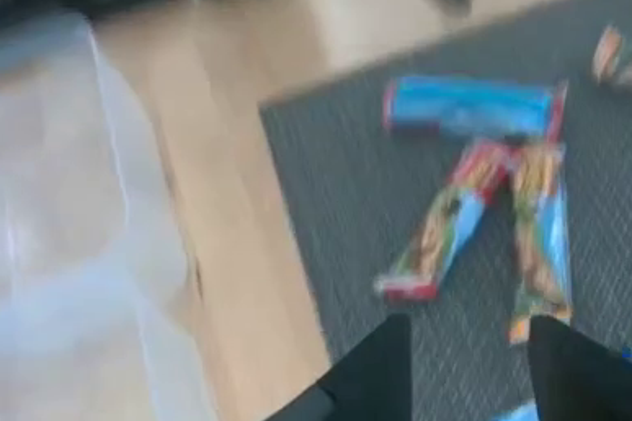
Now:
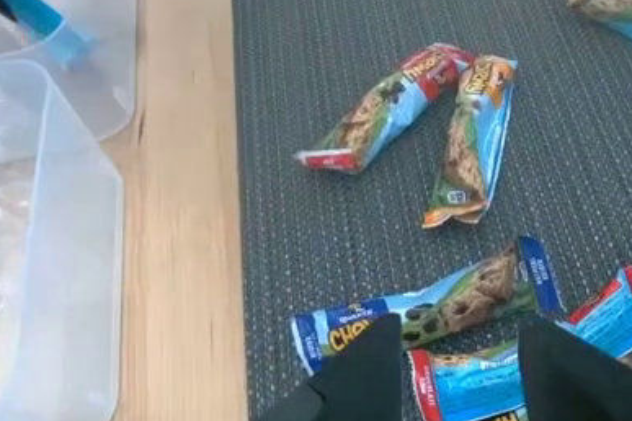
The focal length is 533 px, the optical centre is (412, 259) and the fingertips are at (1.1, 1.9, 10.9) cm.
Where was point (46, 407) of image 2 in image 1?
out of view
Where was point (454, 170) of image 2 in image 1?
[533, 280]
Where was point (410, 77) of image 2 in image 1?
[467, 189]
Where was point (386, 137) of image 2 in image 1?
[454, 253]
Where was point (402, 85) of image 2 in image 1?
[460, 199]
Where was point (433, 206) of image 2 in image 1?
[517, 314]
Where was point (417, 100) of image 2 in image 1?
[476, 210]
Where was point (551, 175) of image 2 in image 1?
[617, 266]
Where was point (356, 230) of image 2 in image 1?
[445, 350]
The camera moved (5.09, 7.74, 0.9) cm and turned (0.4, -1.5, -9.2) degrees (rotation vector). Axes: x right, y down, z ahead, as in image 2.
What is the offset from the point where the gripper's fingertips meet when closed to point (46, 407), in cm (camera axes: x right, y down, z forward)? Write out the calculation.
Match in image 1: out of view, so can't triangulate
Depth by eye ≈ 22.3 cm
Right of the camera ≈ -15.5 cm
Down from the camera ≈ 6.2 cm
From the fingertips = (right, down, depth) - fingertips = (-15.5, 6.2, 22.3) - (1.1, 1.9, 10.9) = (-16.6, 4.3, 11.4) cm
Between the fingers? no
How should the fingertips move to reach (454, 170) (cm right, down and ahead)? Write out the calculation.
Match in image 1: (533, 280)
Lens distortion: small
With the camera's turn undone = (533, 280) rotated by (-0.4, 1.5, 9.2) degrees = (542, 304)
Parallax in y = 304 - 170 = 134 px
Pixels from centre = 304 - 259 = 45 px
Depth = (focal length × move down - pixels from centre × move ahead) / parallax = (533 × 7.74 - 45 × 0.9) / 134 = (4125.42 - 40.5) / 134 = 4084.92 / 134 = 30.5 cm
Right of the camera = (x - centre x) × depth / focal length = (454 - 412) × 30.5 / 533 = 2.4 cm
Down from the camera = (y - centre y) × depth / focal length = (170 - 259) × 30.5 / 533 = -5.1 cm
From the fingertips = (right, down, depth) - fingertips = (2.4, -5.1, 30.5) - (1.1, 1.9, 10.9) = (1.3, -7.0, 19.6) cm
Between the fingers? no
